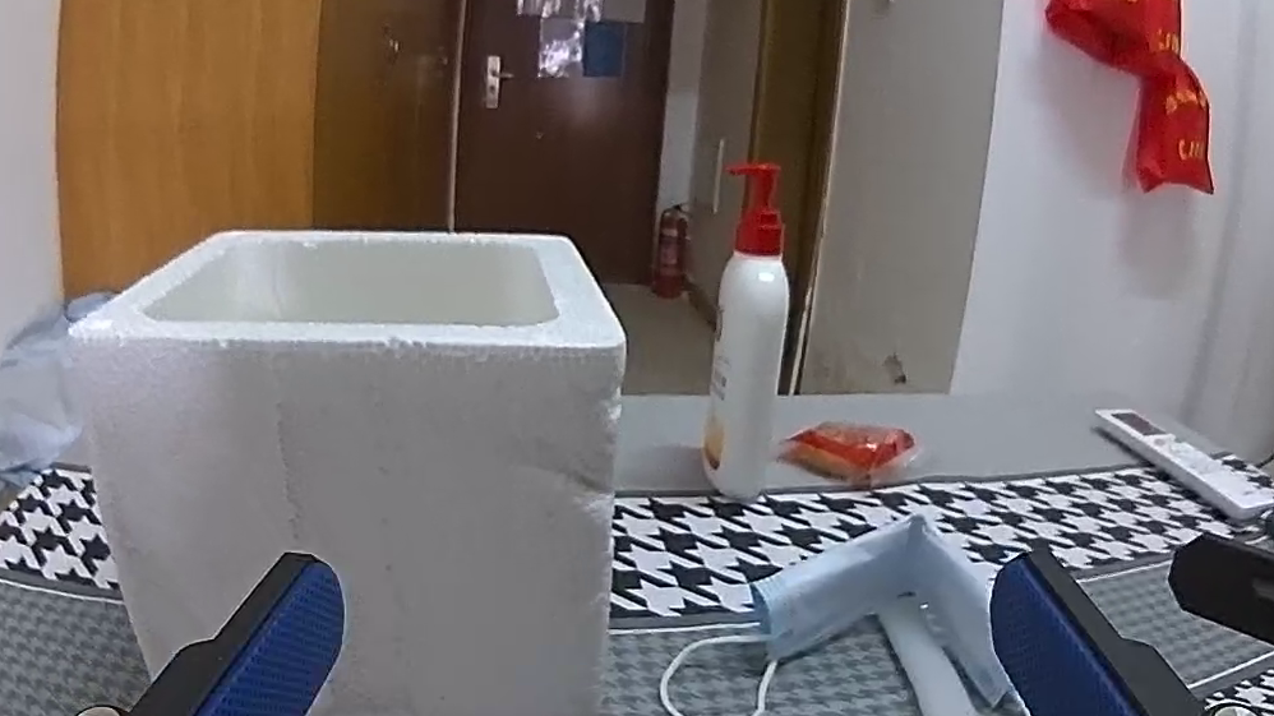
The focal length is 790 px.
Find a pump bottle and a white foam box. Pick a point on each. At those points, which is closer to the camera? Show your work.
Pump bottle: at (755, 283), depth ≈ 44.3 cm
White foam box: at (400, 410), depth ≈ 21.7 cm
Comparison: 21.7 < 44.3
Answer: white foam box
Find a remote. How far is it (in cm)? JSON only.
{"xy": [1229, 490], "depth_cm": 46.2}
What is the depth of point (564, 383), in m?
0.227
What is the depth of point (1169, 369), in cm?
163.7
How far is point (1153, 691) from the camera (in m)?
0.070
